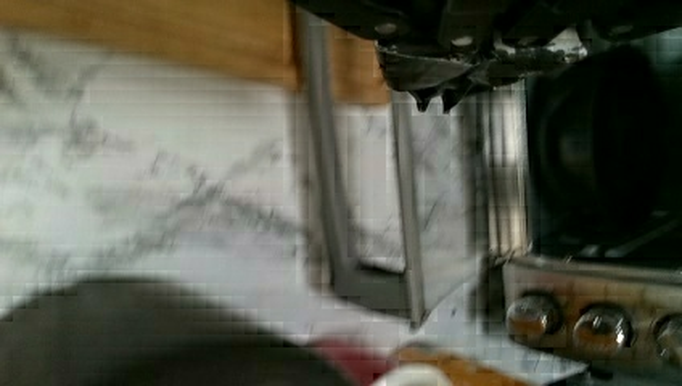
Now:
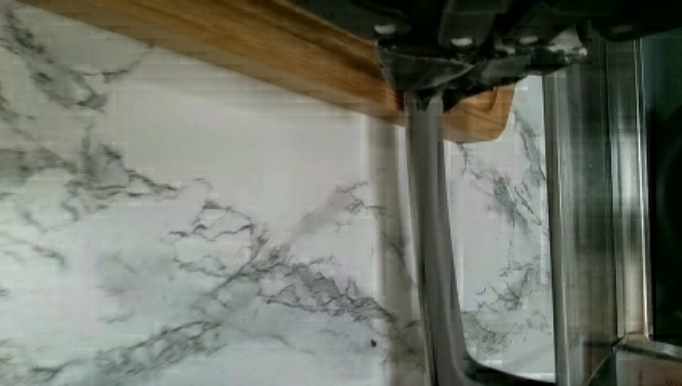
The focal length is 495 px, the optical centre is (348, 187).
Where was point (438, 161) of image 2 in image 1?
[327, 122]
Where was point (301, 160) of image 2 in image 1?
[231, 124]
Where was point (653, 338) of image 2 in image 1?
[529, 255]
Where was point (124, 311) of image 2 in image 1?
[110, 223]
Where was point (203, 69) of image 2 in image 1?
[154, 65]
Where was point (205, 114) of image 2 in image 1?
[157, 95]
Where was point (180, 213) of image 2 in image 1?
[144, 161]
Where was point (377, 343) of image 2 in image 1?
[296, 251]
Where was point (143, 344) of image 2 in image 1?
[124, 244]
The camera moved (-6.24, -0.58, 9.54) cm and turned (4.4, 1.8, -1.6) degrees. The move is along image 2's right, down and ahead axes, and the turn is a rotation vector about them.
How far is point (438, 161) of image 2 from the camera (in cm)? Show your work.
Same point in image 1: (327, 122)
Lens distortion: small
Corrected for the turn = (327, 122) rotated by (-4.4, -1.8, 1.6) degrees = (313, 160)
Disparity in x = 313 - 438 = -125 px
Pixels from centre = 313 - 348 = -35 px
Depth = (focal length · move right - pixels from centre · move ahead) / disparity = (495 · (-6.24) - (-35) · 9.54) / (-125) = (-3088.8 - (-333.9)) / (-125) = -2754.9 / (-125) = 22.0 cm
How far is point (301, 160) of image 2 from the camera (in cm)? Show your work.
Same point in image 1: (231, 124)
Lens distortion: small
Corrected for the turn = (231, 124) rotated by (-4.4, -1.8, 1.6) degrees = (217, 159)
Disparity in x = 217 - 301 = -84 px
Pixels from centre = 217 - 348 = -131 px
Depth = (focal length · move right - pixels from centre · move ahead) / disparity = (495 · (-6.24) - (-131) · 9.54) / (-84) = (-3088.8 - (-1249.74)) / (-84) = -1839.06 / (-84) = 21.9 cm
